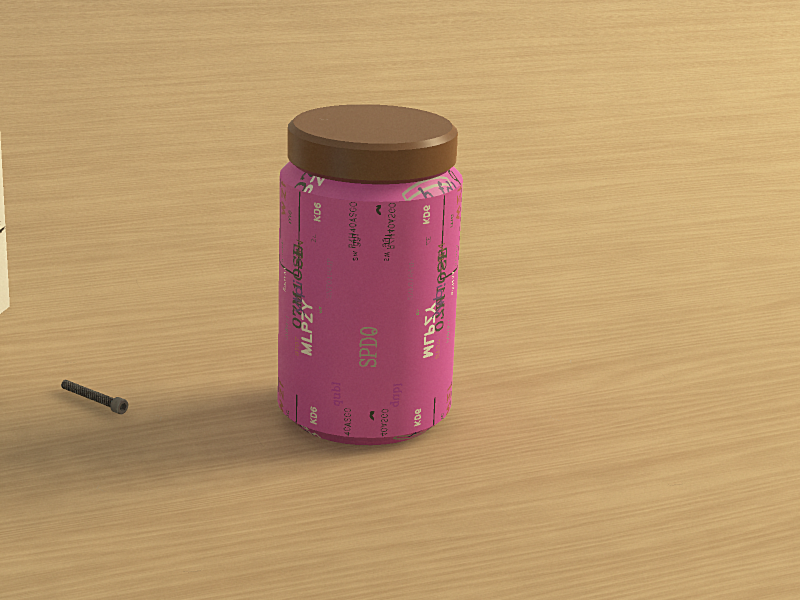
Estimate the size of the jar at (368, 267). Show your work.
Real size ~ 13.1 cm
Opposite edges: (363, 444), (373, 104)
Apparent size = sqrt((373 - 363)**2 + (444 - 104)**2) = 340 px
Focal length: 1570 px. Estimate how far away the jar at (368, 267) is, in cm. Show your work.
Distance = focal length * real size / apparent size = 1570 * 13.1 / 340 = 60.5 cm
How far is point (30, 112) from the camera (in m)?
1.061
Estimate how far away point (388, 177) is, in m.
0.557
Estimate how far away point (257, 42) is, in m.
1.312
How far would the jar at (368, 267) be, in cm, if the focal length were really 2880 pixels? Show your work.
Distance = focal length * real size / apparent size = 2880 * 13.1 / 340 = 111.0 cm
